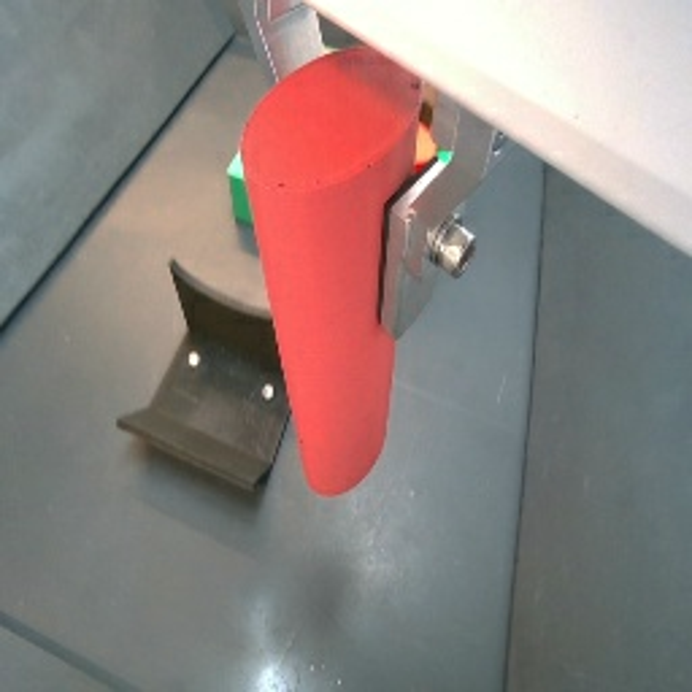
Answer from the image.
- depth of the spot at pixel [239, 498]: 35 centimetres
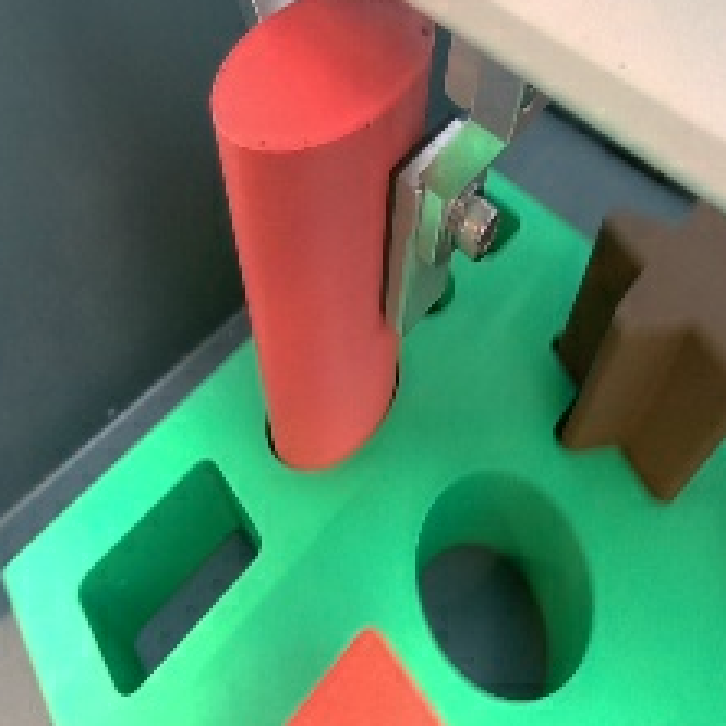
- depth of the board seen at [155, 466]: 18 centimetres
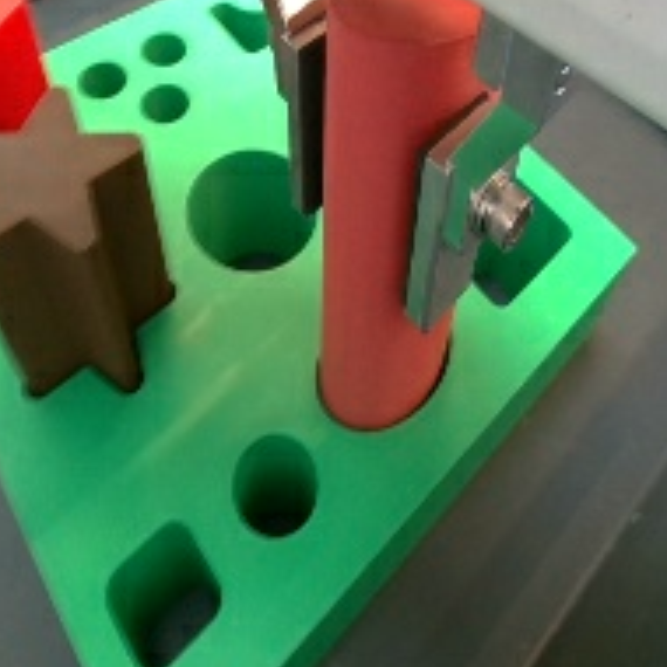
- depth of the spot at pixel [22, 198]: 15 centimetres
